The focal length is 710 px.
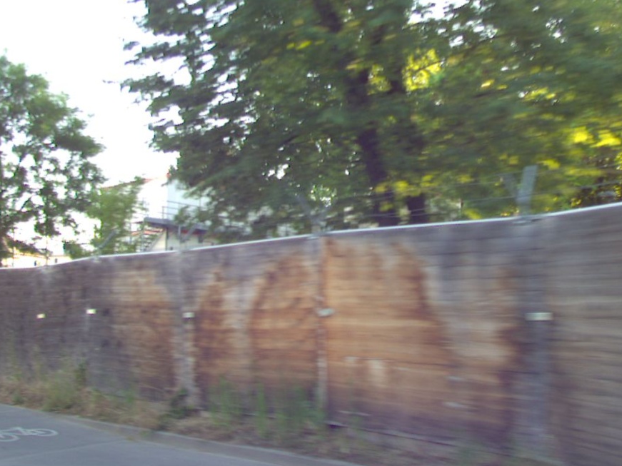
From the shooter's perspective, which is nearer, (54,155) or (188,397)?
(188,397)

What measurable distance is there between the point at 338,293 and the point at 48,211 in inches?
416

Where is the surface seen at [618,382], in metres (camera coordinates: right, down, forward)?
(2.30, 1.10, 5.41)

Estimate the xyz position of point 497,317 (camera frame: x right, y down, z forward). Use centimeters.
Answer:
(165, 74, 642)

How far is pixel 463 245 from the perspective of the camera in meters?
6.66

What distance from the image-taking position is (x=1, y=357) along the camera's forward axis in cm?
1248

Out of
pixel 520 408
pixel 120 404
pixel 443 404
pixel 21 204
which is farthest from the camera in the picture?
pixel 21 204

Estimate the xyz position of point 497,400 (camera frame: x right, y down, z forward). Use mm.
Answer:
(1657, 1458, 6346)

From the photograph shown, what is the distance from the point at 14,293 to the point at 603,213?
1021 cm

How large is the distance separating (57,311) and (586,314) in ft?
28.4

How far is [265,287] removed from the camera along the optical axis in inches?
327

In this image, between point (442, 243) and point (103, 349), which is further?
point (103, 349)

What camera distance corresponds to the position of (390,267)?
719 cm

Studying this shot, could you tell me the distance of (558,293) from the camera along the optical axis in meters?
5.97

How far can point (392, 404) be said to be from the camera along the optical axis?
7130 millimetres

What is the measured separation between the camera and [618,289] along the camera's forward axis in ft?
18.0

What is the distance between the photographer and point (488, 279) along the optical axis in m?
6.49

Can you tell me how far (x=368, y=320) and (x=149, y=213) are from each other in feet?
26.5

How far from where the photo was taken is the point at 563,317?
19.6ft

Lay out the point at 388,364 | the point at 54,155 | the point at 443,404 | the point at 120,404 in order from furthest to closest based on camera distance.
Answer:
the point at 54,155, the point at 120,404, the point at 388,364, the point at 443,404

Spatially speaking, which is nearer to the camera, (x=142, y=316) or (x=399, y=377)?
(x=399, y=377)

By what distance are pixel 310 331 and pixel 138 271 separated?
3.34 meters

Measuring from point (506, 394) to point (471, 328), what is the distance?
2.15ft
